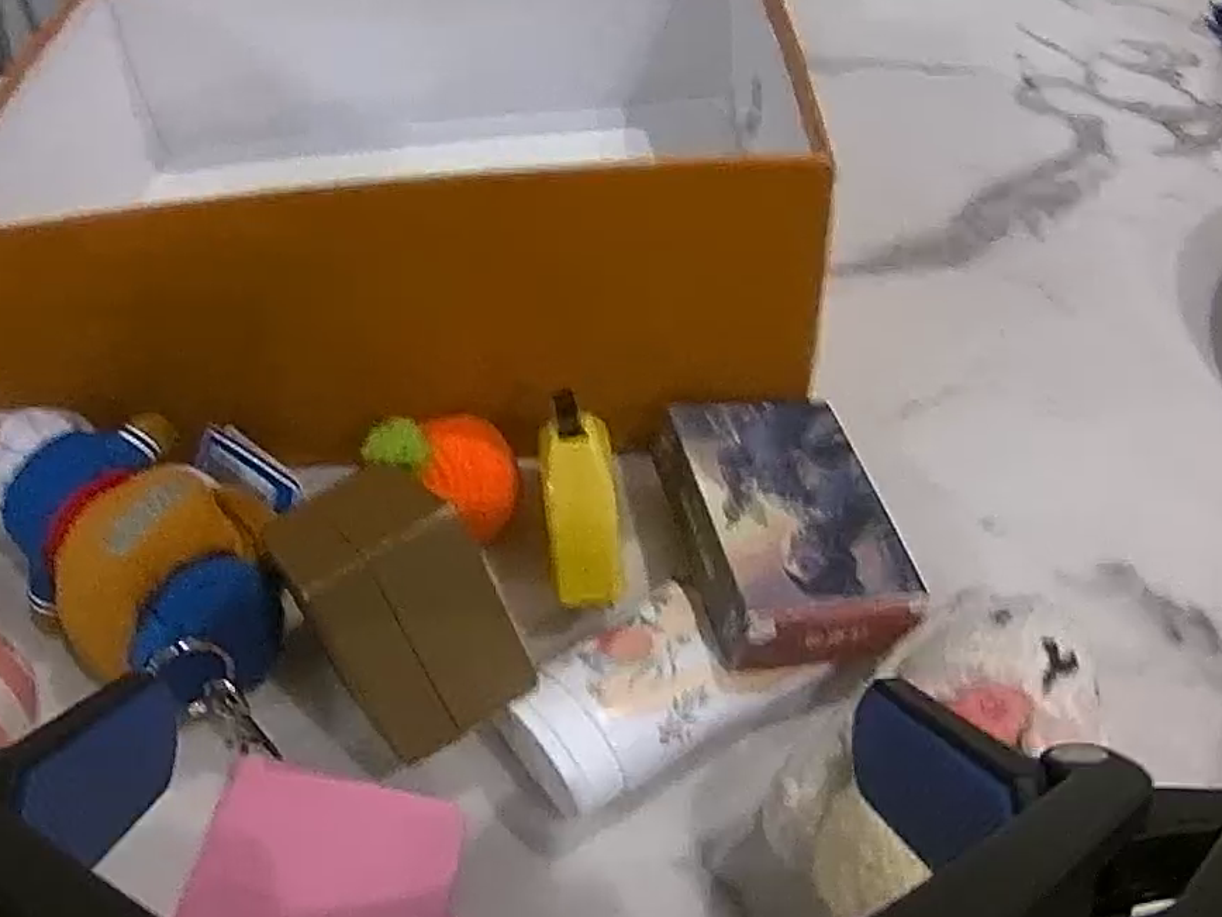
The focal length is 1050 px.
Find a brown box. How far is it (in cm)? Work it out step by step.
Position in the image: (403, 612)
Edge pixels: (335, 485), (476, 728)
Apparent span = √((476 − 335)² + (728 − 485)²) = 281 px
Physical span ≈ 6.8 cm
Distance from the camera = focal length × physical span ÷ apparent span = 1050 × 6.8 ÷ 281 = 25.4 cm
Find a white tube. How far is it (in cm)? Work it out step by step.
Position in the image: (627, 719)
Edge pixels: (613, 625), (699, 753)
Apparent span = √((699 − 613)² + (753 − 625)²) = 154 px
Physical span ≈ 4.0 cm
Distance from the camera = focal length × physical span ÷ apparent span = 1050 × 4.0 ÷ 154 = 27.3 cm
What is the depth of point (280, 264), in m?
0.273
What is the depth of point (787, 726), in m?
0.271
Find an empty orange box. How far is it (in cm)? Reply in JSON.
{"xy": [383, 317], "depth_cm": 28.8}
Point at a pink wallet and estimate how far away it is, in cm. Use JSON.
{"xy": [327, 871], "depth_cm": 22.7}
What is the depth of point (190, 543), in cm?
26.8
